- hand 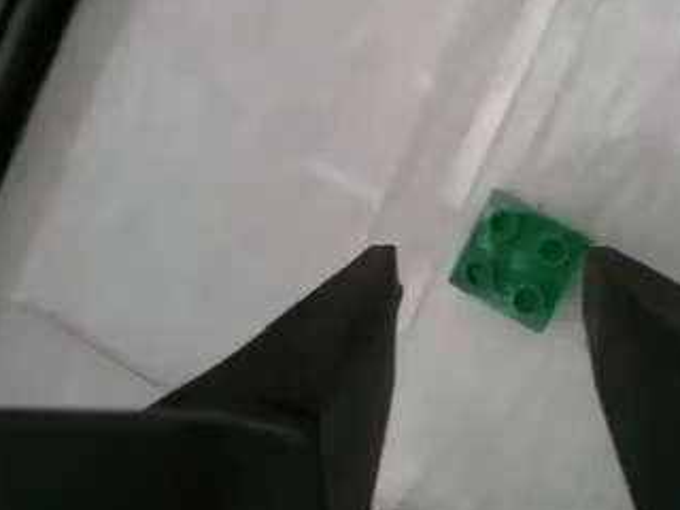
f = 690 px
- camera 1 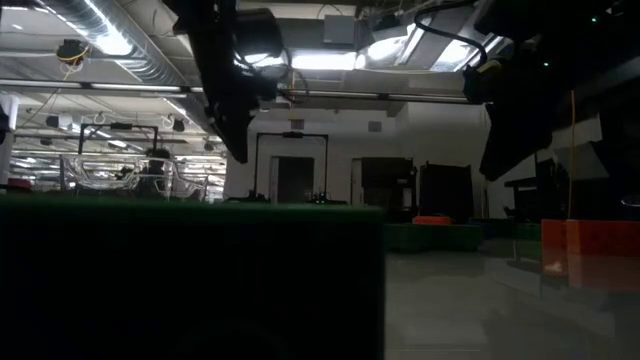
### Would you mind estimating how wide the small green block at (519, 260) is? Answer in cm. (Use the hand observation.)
3.3 centimeters

